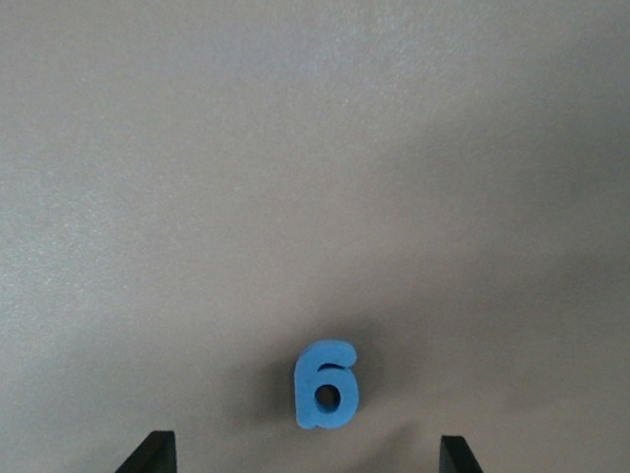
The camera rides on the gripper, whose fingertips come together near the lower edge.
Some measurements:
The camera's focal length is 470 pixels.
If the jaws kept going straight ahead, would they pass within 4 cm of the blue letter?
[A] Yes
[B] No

[A]

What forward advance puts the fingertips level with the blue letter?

1.0 cm

